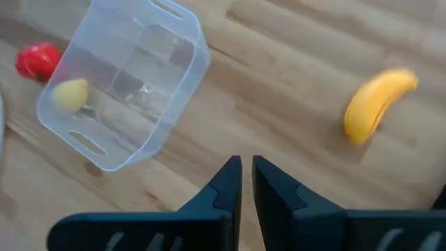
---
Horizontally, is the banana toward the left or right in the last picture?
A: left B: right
B
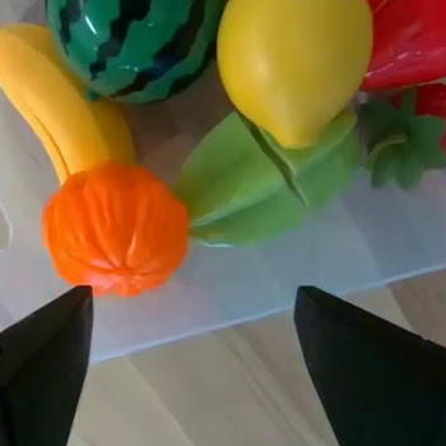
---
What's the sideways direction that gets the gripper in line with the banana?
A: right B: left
B
